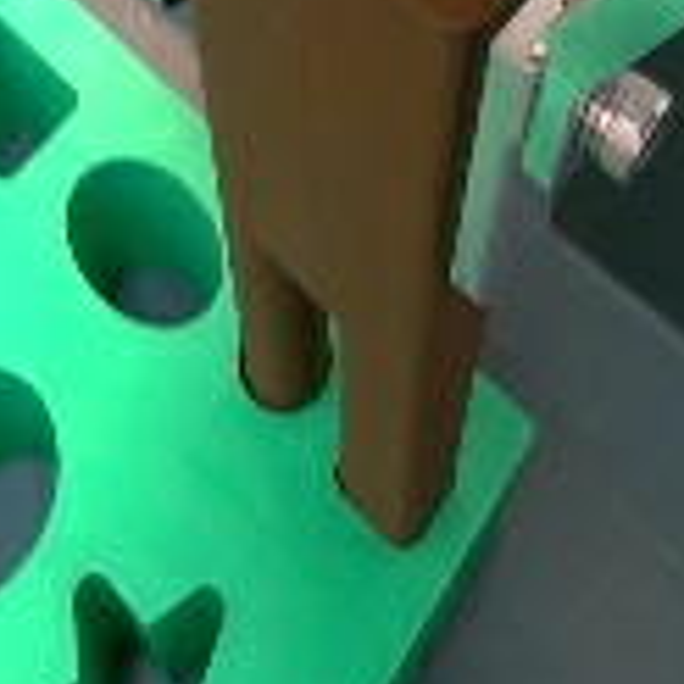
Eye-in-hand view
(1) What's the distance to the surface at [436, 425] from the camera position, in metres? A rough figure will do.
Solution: Approximately 0.19 metres.
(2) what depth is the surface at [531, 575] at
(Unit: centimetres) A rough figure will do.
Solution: Approximately 28 centimetres.
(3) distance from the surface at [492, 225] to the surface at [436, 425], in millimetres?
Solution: Approximately 66 millimetres.
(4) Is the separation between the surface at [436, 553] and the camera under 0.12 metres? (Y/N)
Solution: N.
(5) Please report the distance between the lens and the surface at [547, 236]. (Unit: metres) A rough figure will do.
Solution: Approximately 0.32 metres.
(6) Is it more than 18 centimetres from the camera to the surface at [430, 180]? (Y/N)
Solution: N.
